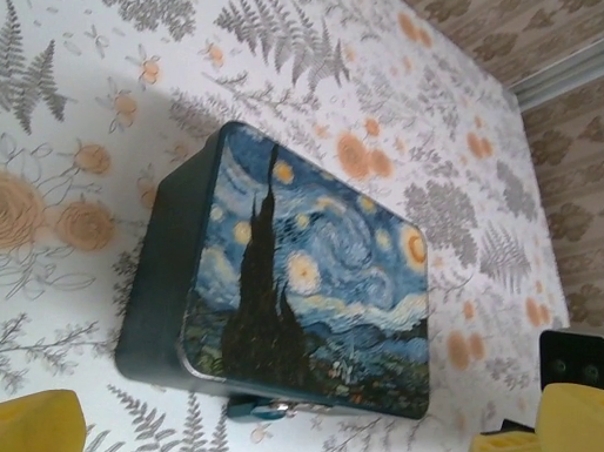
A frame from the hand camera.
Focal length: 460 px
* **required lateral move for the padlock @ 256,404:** Left
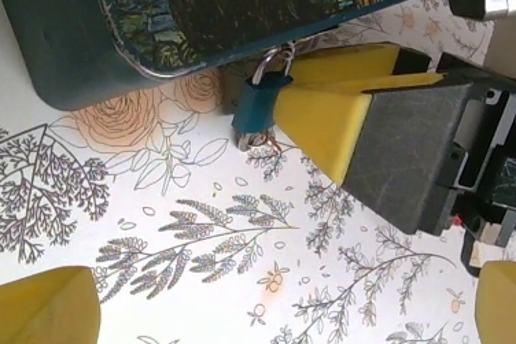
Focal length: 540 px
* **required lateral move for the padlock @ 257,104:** Left
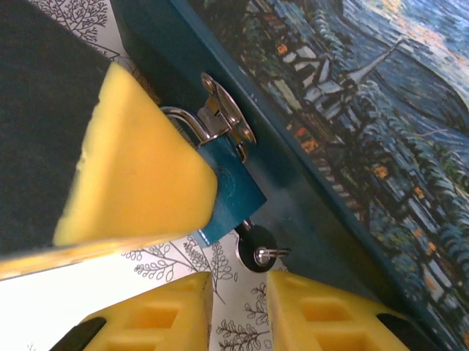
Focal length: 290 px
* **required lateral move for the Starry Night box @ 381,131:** Right
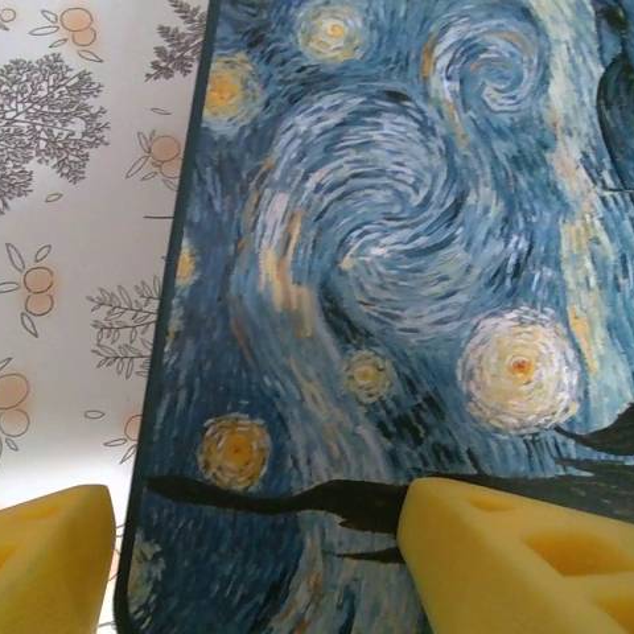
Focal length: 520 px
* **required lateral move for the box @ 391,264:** Right
